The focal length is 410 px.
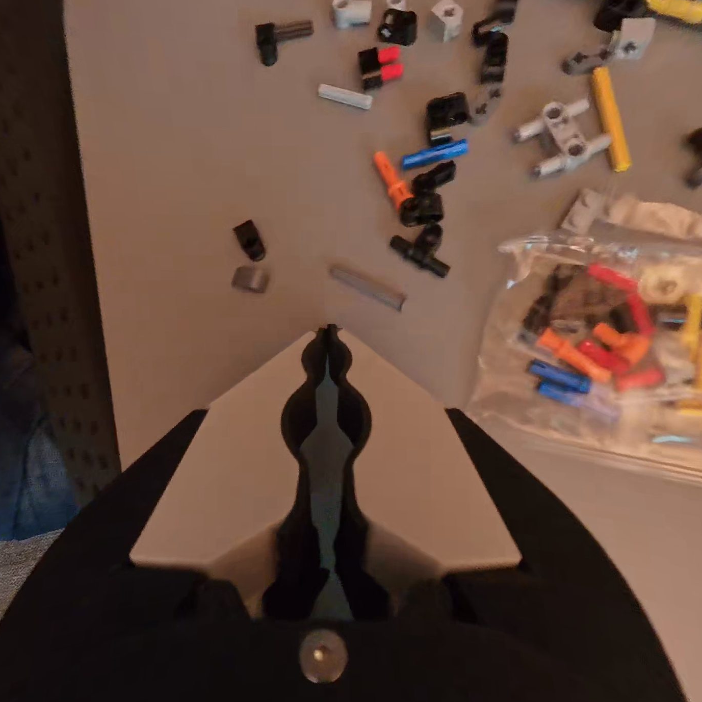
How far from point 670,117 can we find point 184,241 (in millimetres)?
185

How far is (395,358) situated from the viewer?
0.150m

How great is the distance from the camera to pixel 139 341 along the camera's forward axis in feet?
0.548

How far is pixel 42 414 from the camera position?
266 millimetres

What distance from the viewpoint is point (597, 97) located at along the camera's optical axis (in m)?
0.156

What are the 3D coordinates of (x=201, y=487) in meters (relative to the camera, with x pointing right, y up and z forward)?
(-0.028, -0.025, 0.073)

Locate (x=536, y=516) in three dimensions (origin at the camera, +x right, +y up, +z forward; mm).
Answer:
(31, -29, 72)

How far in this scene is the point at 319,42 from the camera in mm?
182

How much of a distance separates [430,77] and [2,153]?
24.2 cm

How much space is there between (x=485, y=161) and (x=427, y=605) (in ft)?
0.503

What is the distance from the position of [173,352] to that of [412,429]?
11.5 centimetres

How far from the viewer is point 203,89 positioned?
187 mm

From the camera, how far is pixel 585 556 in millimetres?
66

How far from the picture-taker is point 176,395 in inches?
6.30

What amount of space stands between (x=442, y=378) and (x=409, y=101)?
0.111 metres

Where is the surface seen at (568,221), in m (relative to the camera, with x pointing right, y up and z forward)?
(0.074, 0.044, 0.149)

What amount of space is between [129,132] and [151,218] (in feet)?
0.151

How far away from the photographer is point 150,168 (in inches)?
7.20
